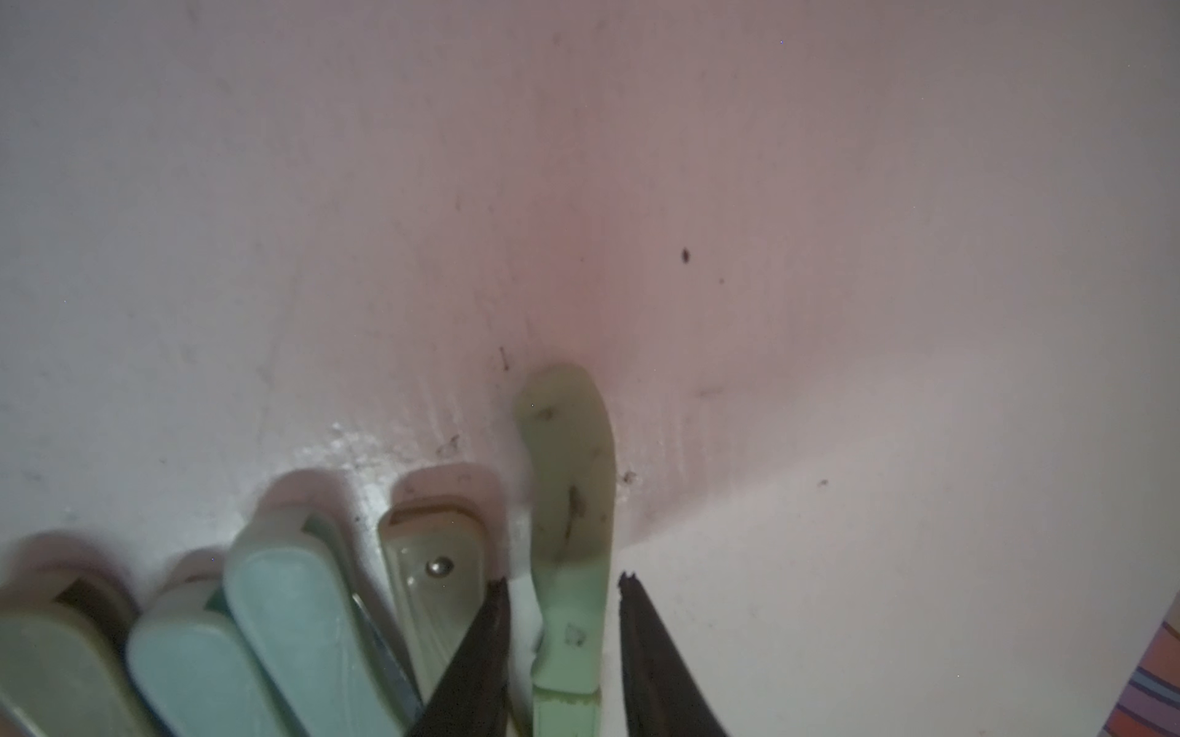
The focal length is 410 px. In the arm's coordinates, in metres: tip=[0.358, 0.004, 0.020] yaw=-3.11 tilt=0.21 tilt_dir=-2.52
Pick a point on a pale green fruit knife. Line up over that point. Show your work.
Pale green fruit knife: pixel (563, 421)
Where the gripper would land: (577, 602)
Gap right in the image ≈ -0.003 m
Gap up in the image ≈ 0.042 m
Image right, in the arm's axes = (cos(yaw), sin(yaw)) = (cos(-3.11), sin(-3.11)) = (-1.000, -0.032)
Image up, in the arm's axes = (-sin(yaw), cos(yaw)) = (0.032, -1.000)
Move = gap right · image right + gap up · image up = -0.003 · (-1.000, -0.032) + 0.042 · (0.032, -1.000) = (0.004, -0.042) m
Target = tip + move = (0.358, 0.004) + (0.004, -0.042) = (0.362, -0.038) m
Length of the move = √(0.004² + (-0.042)²) = 0.042 m
Lined up to begin with (within 0.02 m)? 0.042 ≥ 0.02, so no
